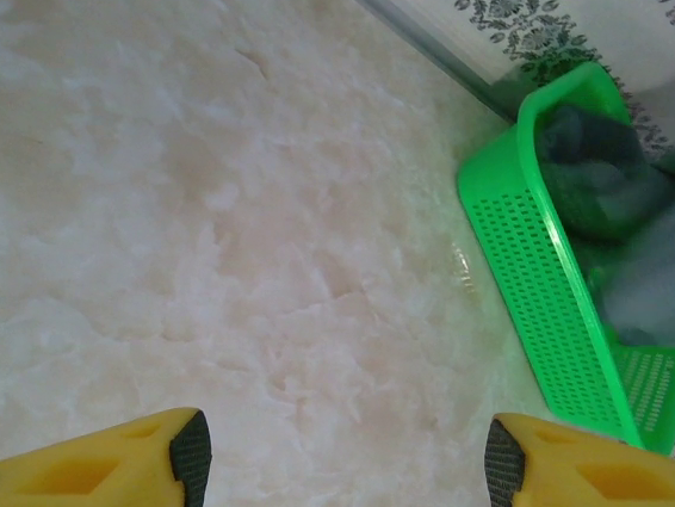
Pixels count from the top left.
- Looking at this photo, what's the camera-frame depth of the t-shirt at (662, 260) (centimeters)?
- Around 40.7 centimeters.
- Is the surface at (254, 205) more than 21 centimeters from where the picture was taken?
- Yep
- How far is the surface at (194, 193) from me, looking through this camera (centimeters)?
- Maybe 28.3 centimeters.
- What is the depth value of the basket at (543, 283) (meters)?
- About 0.414 meters from the camera.
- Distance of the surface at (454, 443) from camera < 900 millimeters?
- Yep
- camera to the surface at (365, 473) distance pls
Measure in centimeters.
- The surface at (365, 473) sits about 32.9 centimeters away.
